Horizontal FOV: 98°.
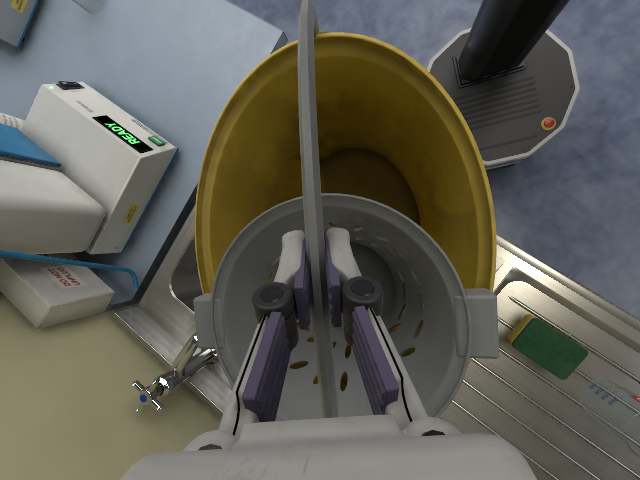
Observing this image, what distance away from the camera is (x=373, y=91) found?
29.1 centimetres

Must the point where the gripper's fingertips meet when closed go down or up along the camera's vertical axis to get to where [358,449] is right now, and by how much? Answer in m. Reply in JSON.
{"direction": "down", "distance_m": 0.024}

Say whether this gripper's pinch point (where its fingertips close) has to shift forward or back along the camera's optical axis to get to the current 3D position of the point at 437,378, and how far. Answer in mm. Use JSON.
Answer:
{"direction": "forward", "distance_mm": 90}

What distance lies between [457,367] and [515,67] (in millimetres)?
1282

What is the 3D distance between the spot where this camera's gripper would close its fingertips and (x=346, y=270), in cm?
2.8

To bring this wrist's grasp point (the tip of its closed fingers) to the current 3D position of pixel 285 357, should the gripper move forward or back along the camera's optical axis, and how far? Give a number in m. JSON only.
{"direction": "back", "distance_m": 0.038}

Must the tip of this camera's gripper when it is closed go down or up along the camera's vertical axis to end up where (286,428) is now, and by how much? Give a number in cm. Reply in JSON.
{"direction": "down", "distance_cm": 2.6}

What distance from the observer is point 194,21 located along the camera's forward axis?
65.0 cm

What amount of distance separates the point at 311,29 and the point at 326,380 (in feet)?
0.600

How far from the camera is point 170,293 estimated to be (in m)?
0.677

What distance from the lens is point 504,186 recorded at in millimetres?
1299

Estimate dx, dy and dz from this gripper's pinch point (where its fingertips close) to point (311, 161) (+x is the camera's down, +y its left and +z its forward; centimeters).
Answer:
(-4.7, 0.3, -1.2)

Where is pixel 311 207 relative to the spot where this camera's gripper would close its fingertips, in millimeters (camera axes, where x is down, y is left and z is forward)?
(-27, 3, -14)

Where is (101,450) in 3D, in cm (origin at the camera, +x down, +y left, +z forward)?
(32.1, 33.3, 42.2)

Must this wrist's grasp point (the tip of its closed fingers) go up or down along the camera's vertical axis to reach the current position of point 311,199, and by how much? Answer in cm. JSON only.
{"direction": "up", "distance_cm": 3.0}

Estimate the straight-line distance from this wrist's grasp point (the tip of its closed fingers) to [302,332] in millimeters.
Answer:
232

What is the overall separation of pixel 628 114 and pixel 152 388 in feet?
6.326

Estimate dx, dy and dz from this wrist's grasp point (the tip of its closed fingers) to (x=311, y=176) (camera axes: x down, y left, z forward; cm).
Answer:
(-4.0, 0.3, -1.3)

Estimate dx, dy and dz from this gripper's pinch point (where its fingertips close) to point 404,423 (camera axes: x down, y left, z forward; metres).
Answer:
(0.034, -0.023, -0.066)

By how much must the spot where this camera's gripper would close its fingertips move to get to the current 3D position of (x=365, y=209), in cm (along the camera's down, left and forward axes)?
(-3.7, -3.8, 8.6)
